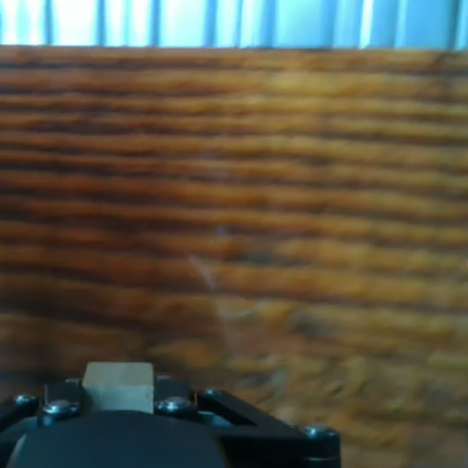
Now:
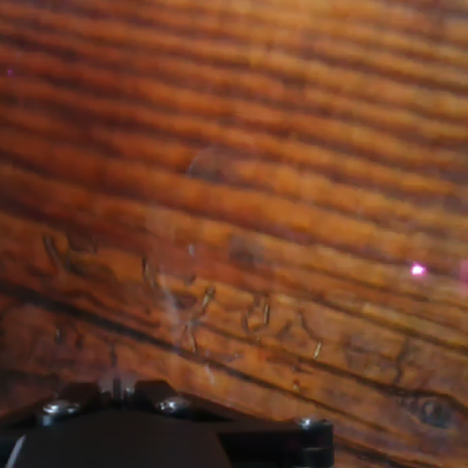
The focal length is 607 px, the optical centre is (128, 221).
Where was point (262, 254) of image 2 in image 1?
[323, 323]
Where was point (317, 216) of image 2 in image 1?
[366, 280]
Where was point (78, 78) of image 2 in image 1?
[117, 192]
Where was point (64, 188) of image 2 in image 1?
[122, 292]
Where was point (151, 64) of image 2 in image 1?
[182, 168]
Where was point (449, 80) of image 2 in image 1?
out of view
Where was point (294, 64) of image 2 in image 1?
[316, 145]
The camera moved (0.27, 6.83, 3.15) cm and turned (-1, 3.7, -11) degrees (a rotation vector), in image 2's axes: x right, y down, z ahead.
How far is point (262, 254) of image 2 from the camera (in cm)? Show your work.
Same point in image 1: (323, 323)
Lens distortion: small
Corrected for the turn = (323, 323) rotated by (1, -3.7, 11) degrees = (259, 341)
Disparity in y = 341 - 254 = 87 px
Pixels from centre = 341 - 221 = 120 px
Depth = (focal length × move down - pixels from centre × move ahead) / disparity = (607 × 6.83 - 120 × 3.15) / 87 = (4145.81 - 378) / 87 = 3767.81 / 87 = 43.3 cm
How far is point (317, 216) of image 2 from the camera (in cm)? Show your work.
Same point in image 1: (366, 280)
Lens distortion: small
Corrected for the turn = (366, 280) rotated by (1, -3.7, 11) degrees = (308, 308)
Disparity in y = 308 - 216 = 92 px
Pixels from centre = 308 - 221 = 87 px
Depth = (focal length × move down - pixels from centre × move ahead) / disparity = (607 × 6.83 - 87 × 3.15) / 92 = (4145.81 - 274.05) / 92 = 3871.76 / 92 = 42.1 cm
